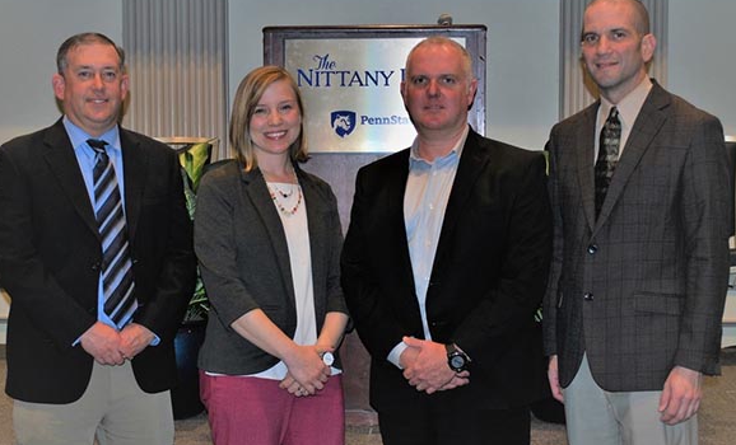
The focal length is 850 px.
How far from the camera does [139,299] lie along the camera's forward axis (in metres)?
2.48

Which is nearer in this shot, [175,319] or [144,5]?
[175,319]

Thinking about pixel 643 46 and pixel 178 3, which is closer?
pixel 643 46

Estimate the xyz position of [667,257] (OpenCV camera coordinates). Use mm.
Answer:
(779, 91, 2224)

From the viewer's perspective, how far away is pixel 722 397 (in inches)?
205

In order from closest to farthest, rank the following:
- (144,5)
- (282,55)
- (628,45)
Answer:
(628,45) → (282,55) → (144,5)

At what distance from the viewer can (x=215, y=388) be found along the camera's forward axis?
2.31m

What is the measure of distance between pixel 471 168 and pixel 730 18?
17.3 ft

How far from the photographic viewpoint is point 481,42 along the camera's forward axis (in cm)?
376

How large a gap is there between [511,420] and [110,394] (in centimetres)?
113

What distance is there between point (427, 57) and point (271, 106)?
0.45 metres

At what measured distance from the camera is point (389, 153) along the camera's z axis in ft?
12.3

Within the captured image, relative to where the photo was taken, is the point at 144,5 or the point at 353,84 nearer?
the point at 353,84

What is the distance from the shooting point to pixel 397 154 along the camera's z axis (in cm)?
251

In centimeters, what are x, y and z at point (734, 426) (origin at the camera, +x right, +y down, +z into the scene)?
(196, 110, 461)

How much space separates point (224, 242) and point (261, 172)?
239mm

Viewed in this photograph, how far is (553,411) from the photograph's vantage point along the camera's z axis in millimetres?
4582

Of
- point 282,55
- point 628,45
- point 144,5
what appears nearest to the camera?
point 628,45

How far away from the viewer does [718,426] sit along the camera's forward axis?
181 inches

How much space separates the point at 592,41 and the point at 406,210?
2.22 ft

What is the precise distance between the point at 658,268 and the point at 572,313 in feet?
0.88

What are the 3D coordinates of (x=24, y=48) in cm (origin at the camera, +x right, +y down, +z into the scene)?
(-276, -140, 684)

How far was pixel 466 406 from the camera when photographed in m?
2.28
